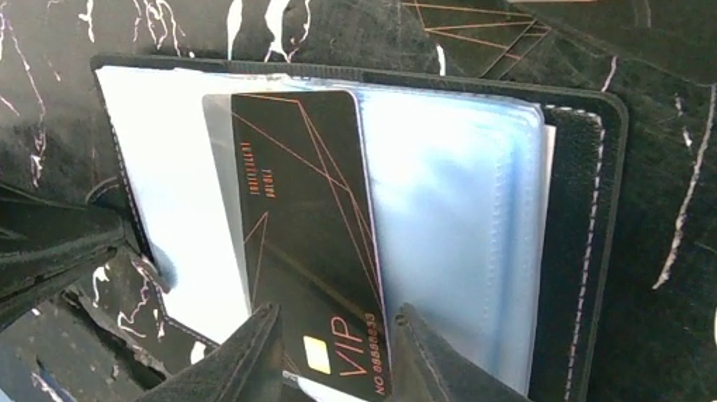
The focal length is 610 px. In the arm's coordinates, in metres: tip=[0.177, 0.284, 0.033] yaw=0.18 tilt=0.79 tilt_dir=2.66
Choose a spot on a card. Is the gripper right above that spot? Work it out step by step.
Card: at (298, 138)
Going straight down, the gripper lands at: (360, 297)
Error right in the image ≈ -0.016 m
Error up in the image ≈ 0.040 m
Image right, in the arm's axes = (cos(yaw), sin(yaw)) = (cos(0.18), sin(0.18)) = (0.984, 0.179)
Image up, in the arm's axes = (-sin(yaw), cos(yaw)) = (-0.179, 0.984)
Move = error right · image right + error up · image up = -0.016 · (0.984, 0.179) + 0.040 · (-0.179, 0.984) = (-0.023, 0.036) m
Goal = tip + move = (0.177, 0.284) + (-0.023, 0.036) = (0.154, 0.320) m
Distance to move = √((-0.023)² + 0.036²) = 0.043 m
Lined up (within 0.02 m)? 0.043 ≥ 0.02, so no
